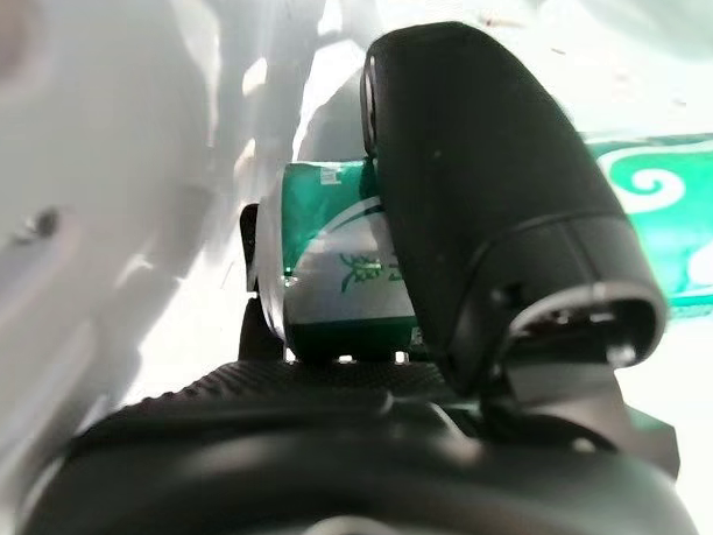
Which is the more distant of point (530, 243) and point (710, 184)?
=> Point (710, 184).
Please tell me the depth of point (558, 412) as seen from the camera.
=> 0.052 m.
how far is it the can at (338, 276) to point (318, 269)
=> 0.005 m.
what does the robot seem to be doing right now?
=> reaching for or gripping a shiny item
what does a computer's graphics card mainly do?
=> it renders the images and video that get shown on the screen.
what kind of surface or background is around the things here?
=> it's a pale, whitish surface with bright light and some shiny reflections.
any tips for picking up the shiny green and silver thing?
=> grip it gently so it doesn't get crushed
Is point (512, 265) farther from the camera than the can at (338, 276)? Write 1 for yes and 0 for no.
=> 0
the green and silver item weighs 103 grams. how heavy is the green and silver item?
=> it weighs 103 grams.
